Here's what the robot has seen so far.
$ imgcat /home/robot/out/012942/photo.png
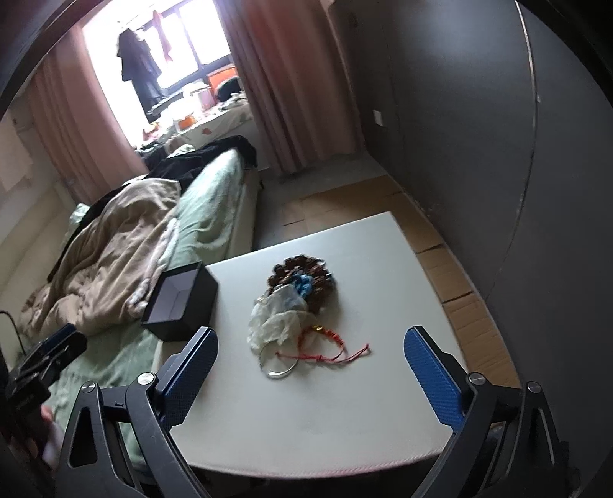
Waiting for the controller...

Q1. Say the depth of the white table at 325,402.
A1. Estimated at 22.0 centimetres.

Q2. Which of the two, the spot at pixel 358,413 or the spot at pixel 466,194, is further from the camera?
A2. The spot at pixel 466,194.

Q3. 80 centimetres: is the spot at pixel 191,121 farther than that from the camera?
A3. yes

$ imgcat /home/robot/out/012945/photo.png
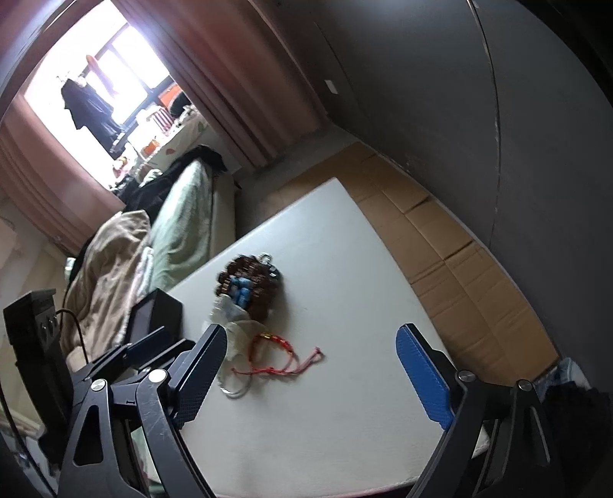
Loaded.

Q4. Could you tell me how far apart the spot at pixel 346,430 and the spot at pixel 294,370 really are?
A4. Estimated: 7.7 centimetres.

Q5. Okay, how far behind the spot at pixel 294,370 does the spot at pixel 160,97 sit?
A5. Depth difference is 145.3 centimetres.

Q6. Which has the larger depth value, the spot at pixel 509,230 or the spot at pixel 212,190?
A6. The spot at pixel 212,190 is more distant.

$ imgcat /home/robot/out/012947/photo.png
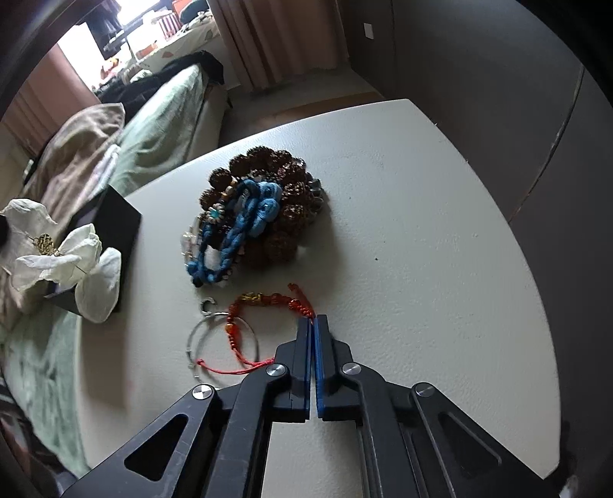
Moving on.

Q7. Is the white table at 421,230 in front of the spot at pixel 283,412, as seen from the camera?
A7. no

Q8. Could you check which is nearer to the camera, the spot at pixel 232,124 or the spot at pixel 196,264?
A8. The nearer one is the spot at pixel 196,264.

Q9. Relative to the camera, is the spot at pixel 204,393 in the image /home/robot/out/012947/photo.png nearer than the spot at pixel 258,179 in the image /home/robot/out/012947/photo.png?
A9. yes

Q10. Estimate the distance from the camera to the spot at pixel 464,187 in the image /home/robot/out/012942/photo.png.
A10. Around 60.4 centimetres.

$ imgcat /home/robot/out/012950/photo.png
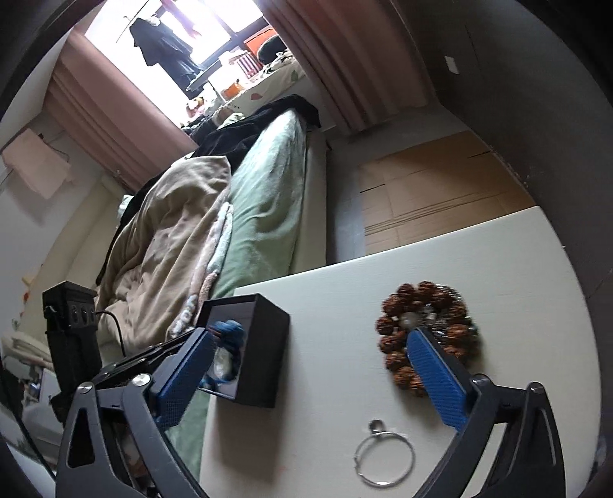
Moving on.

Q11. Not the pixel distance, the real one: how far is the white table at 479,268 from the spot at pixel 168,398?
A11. About 24.9 centimetres.

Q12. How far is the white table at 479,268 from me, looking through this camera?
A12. About 18.4 centimetres from the camera.

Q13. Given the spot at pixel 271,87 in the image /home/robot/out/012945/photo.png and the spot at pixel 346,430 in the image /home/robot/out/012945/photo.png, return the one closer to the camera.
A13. The spot at pixel 346,430 in the image /home/robot/out/012945/photo.png, I think.

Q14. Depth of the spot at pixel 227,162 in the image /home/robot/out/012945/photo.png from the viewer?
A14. Maybe 156.5 centimetres.

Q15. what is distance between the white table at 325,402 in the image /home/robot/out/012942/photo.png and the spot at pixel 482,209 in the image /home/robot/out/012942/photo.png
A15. Roughly 66.2 centimetres.

